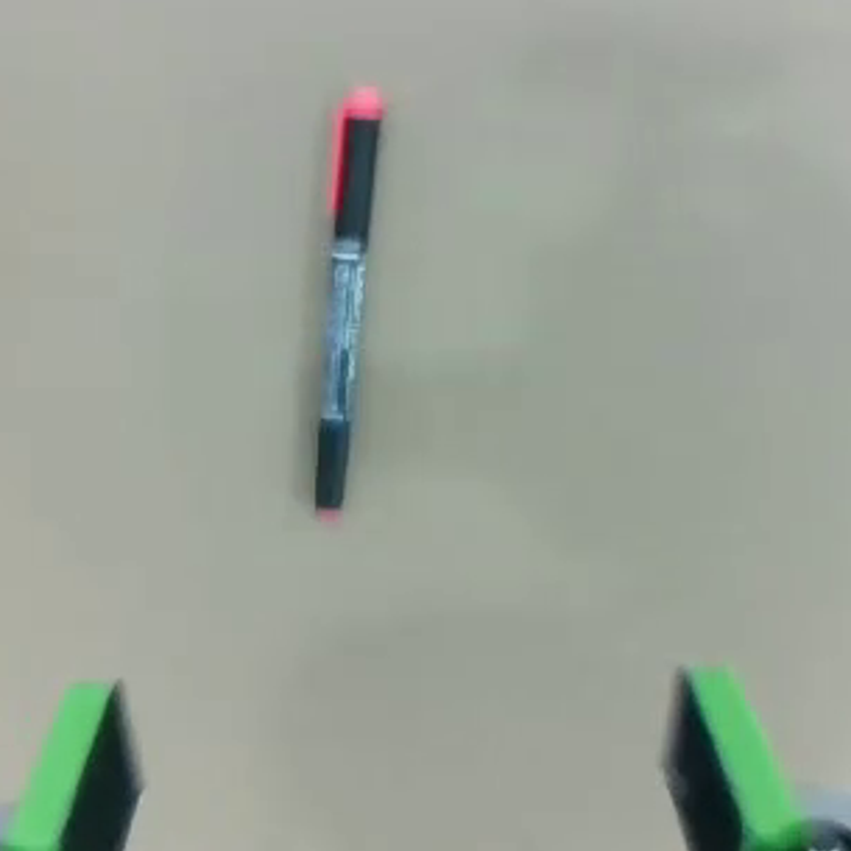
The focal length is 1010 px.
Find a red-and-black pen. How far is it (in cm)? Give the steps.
Position in the image: (341, 305)
Edges: (321, 512), (362, 87)
Span in the image = √((362 − 321)² + (512 − 87)²) = 427 px
Physical span ≈ 13.7 cm
Distance from the camera = focal length × physical span / span in the image = 1010 × 13.7 / 427 = 32.4 cm
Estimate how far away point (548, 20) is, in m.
0.301
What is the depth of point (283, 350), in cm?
32.6
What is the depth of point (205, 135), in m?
0.309
